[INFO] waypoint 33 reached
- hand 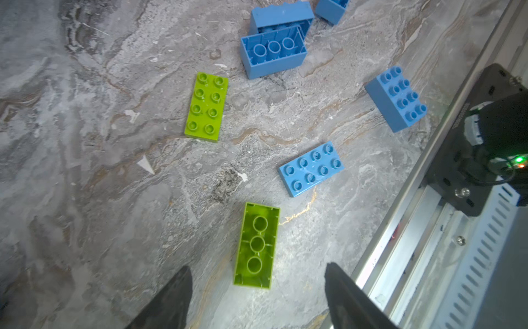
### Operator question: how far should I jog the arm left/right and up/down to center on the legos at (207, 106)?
Left by 5.2 cm; up by 5.6 cm.

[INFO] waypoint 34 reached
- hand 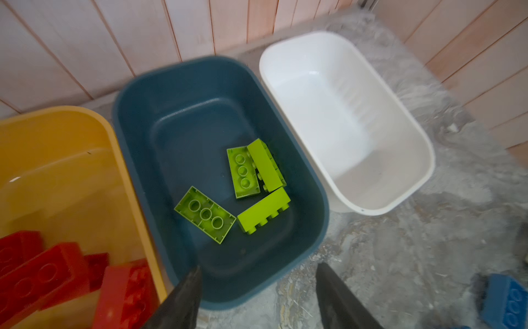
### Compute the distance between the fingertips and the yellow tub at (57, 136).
24.9 cm.

